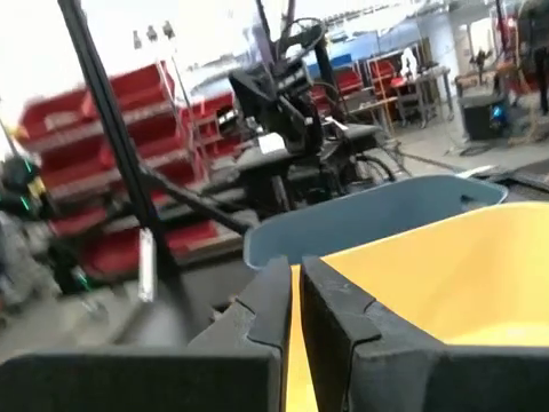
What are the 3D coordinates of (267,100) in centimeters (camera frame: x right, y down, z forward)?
(-1.3, -16.8, 58.9)

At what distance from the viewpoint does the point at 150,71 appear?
2.33 metres

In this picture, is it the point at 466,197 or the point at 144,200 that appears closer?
the point at 466,197

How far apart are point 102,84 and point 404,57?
191.22 inches

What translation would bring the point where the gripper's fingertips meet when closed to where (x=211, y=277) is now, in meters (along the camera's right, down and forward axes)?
(-0.126, 0.117, 0.587)

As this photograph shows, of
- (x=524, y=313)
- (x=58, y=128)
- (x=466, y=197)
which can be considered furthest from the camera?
(x=58, y=128)

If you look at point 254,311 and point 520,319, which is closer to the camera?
point 254,311

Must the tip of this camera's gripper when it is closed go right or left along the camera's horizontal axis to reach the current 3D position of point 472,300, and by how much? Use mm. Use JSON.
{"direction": "right", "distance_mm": 183}

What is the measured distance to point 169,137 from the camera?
2393 millimetres

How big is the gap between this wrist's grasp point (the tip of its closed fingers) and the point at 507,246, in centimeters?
31.8

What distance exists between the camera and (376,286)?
342 mm

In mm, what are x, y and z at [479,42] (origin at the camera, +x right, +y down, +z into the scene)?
(2441, -1946, 4515)

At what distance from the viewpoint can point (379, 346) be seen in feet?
0.19

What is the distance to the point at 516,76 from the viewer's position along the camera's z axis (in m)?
3.92

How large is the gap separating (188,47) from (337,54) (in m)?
2.21

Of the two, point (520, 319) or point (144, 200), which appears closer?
point (520, 319)

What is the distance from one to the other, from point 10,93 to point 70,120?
990mm

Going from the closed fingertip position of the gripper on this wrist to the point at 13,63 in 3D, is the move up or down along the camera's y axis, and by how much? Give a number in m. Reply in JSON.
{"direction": "up", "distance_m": 1.117}

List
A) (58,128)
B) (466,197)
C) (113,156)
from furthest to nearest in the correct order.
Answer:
(58,128) → (113,156) → (466,197)

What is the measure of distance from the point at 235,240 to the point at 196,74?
116.20 inches

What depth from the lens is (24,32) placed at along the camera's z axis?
8.868 ft

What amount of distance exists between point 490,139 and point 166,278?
4.38 metres

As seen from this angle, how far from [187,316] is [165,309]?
2.54 inches

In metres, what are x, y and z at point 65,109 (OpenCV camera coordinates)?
(-1.357, -0.628, 2.317)

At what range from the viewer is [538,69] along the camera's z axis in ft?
12.67

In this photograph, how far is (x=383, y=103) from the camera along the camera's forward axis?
4947 mm

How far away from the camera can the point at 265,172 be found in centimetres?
111.3
